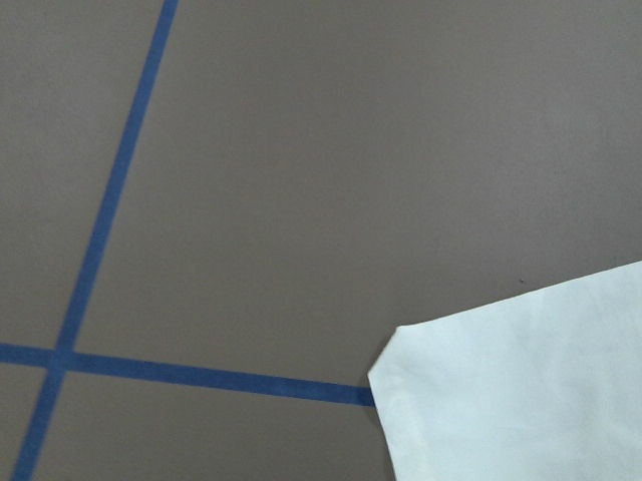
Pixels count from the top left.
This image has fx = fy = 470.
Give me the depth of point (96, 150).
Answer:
Estimated at 29.1 cm.
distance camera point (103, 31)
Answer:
Approximately 32.1 cm.
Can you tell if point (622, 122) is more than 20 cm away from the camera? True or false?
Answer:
True
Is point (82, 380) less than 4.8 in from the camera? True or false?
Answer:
False
